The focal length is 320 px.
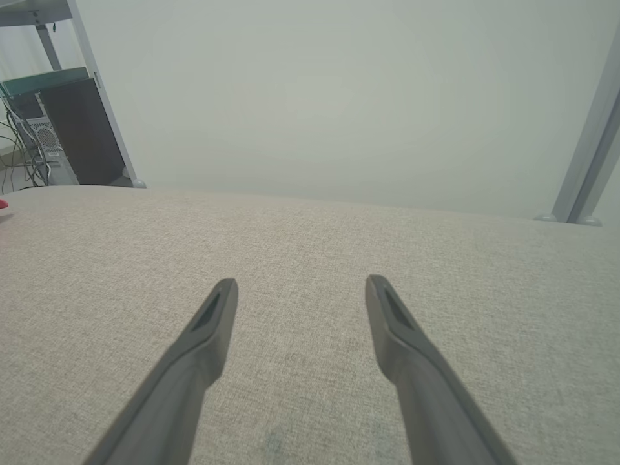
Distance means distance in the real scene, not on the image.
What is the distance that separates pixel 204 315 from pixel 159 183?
86.5 centimetres

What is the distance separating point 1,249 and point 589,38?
776 millimetres

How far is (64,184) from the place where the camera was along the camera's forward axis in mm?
1427

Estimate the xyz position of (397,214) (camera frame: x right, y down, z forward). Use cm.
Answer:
(9.2, -1.8, 34.4)

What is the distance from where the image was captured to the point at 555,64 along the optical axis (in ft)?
1.604

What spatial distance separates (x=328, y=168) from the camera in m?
0.679

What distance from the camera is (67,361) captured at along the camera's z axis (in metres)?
0.176

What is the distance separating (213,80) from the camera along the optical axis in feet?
2.183

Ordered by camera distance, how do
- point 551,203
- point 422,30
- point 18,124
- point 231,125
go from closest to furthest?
point 422,30, point 551,203, point 231,125, point 18,124

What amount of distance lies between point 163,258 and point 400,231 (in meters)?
0.216

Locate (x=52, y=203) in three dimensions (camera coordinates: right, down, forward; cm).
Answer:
(-35.2, -4.0, 42.0)

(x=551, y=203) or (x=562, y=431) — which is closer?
(x=562, y=431)

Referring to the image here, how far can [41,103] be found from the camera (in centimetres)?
124.1

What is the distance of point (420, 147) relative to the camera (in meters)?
0.604

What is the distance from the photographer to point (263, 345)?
0.181 metres

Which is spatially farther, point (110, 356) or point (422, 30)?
point (422, 30)

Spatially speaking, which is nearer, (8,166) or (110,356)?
(110,356)

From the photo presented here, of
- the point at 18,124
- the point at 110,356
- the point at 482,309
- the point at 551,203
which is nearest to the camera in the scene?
the point at 110,356

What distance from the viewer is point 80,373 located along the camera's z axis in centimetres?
16.9

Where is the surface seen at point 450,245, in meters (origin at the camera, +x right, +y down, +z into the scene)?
(0.119, 0.011, 0.276)

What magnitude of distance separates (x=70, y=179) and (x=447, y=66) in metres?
1.559

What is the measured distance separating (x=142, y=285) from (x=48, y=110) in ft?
4.925

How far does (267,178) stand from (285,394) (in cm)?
62.6
